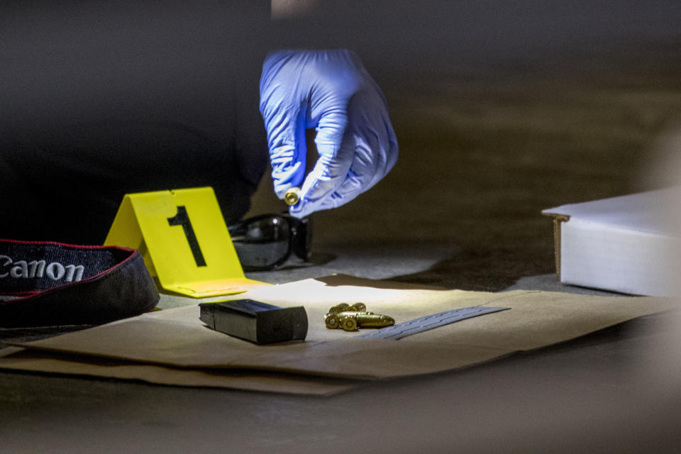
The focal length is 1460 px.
Prompt: Estimate depth: the pile of brass bullets. Use meters.
Response: 0.977 m

Prompt: Estimate depth: the black sunglasses. Use meters.
Response: 1.262 m

Prompt: Estimate depth: the yellow evidence marker. Use meters.
Response: 1.207 m

Prompt: Estimate depth: the blue nitrile glove. Use meters.
Response: 1.144 m

Prompt: Estimate depth: the spot at pixel x=133, y=388. Use meters.
Response: 0.877 m

Prompt: Estimate depth: the spot at pixel x=270, y=76. Use meters.
Response: 1.194 m

Prompt: how far between the yellow evidence marker at x=181, y=241 and the spot at pixel x=133, y=388
Use meters.
Response: 0.341 m

